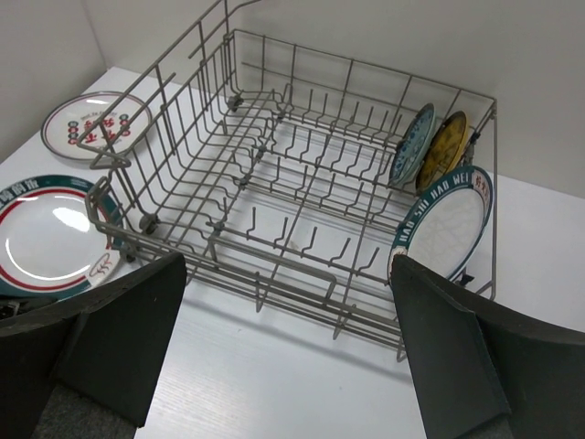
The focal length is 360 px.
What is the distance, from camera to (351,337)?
516 millimetres

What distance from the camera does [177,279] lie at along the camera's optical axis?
0.461ft

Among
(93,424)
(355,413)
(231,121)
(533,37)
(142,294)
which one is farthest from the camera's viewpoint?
(231,121)

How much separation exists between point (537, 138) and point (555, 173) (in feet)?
0.32

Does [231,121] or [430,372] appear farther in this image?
[231,121]

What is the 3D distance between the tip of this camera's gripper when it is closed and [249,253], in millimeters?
421

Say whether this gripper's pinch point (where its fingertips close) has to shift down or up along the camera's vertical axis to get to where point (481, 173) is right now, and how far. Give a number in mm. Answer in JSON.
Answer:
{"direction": "up", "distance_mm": 73}

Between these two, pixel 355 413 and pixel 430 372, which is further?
pixel 355 413

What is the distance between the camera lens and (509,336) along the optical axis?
0.220 ft

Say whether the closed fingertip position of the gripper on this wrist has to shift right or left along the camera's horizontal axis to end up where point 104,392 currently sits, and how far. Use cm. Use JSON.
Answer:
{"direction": "left", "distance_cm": 4.3}

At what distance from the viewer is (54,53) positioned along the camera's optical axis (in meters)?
0.70

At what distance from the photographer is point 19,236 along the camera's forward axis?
1.821ft

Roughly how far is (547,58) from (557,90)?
0.198 ft

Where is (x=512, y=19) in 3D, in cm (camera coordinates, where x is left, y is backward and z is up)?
(-31.3, -52.3, 29.1)

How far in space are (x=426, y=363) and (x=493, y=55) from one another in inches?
24.11

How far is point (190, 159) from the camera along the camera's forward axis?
0.68m

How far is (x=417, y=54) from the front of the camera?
60.3 centimetres

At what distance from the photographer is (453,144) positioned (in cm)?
59.8

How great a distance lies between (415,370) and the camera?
0.389ft

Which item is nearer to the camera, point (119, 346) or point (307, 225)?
point (119, 346)

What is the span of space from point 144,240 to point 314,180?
339mm

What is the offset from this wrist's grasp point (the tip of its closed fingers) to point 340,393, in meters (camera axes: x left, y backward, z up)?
(-0.059, -0.321, -0.214)

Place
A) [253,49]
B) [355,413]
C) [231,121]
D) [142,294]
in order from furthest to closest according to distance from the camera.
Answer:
[231,121] > [253,49] > [355,413] > [142,294]

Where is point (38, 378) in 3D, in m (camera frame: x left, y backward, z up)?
(0.050, -0.067, -0.031)

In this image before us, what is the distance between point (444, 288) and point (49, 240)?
2.061ft

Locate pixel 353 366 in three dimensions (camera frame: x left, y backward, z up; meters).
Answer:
(-0.073, -0.492, -0.205)

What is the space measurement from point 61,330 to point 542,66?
2.289 feet
